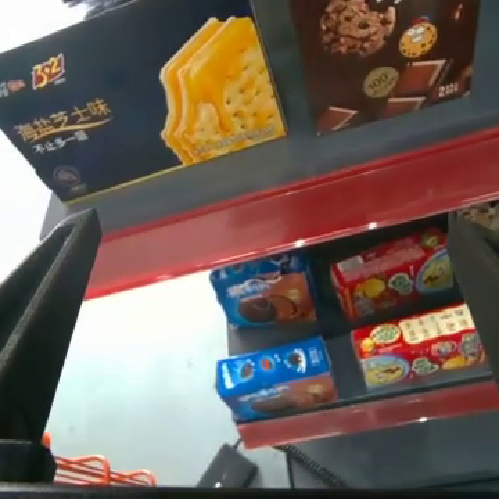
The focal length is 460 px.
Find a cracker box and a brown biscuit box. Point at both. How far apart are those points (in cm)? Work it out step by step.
Cracker box: pixel (130, 97), depth ≈ 24.5 cm
Brown biscuit box: pixel (386, 49), depth ≈ 22.3 cm
Offset in the image plane ≈ 13.0 cm
Depth offset = 24.5 - 22.3 = 2.2 cm
Straight-line distance = √(offset in the image plane² + depth offset²) = √(13.0² + 2.2²) = 13.2 cm
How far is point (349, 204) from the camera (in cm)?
25.2
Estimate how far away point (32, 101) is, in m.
0.24
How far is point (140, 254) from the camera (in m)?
0.28
